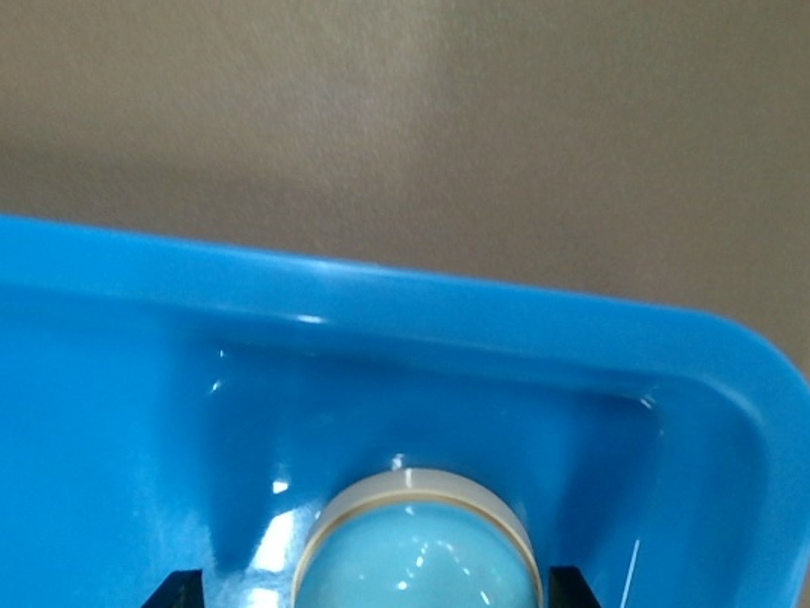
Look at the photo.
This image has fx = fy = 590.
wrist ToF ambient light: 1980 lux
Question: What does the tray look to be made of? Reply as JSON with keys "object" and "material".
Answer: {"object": "tray", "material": "plastic"}

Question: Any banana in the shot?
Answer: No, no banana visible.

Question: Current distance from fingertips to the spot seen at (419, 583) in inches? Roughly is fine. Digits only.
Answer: 2

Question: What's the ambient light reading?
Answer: 1980 lux

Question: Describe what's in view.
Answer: A glossy blue tray sits on a brownish surface, with a shiny light blue rounded object with a cream rim between the dark gripper tips at the bottom edge.

